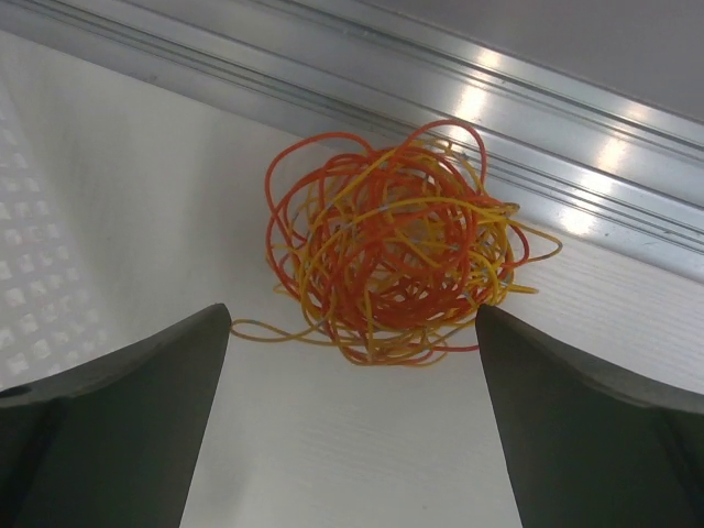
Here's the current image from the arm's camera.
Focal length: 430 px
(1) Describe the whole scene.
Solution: A loose tangle of thin, stringy loops sits on a pale surface between two dark gripper fingers. Behind it, a shiny metal rail with long grooves runs diagonally across the top of the view. Part of a white patterned object shows at the left edge.
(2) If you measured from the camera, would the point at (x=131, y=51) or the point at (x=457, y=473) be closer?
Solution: the point at (x=131, y=51)
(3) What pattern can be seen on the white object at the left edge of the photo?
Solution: A grid of small squares
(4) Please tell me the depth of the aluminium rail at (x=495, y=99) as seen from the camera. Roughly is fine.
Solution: 7 in
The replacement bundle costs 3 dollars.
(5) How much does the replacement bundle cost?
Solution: The replacement bundle costs 3 dollars.
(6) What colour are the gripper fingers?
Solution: Dark grey
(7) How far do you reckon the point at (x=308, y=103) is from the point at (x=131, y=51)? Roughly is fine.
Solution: 3 in
